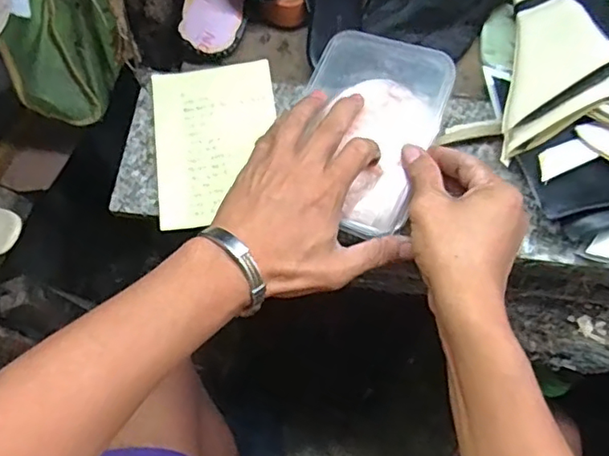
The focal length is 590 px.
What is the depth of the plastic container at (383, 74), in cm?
50.3
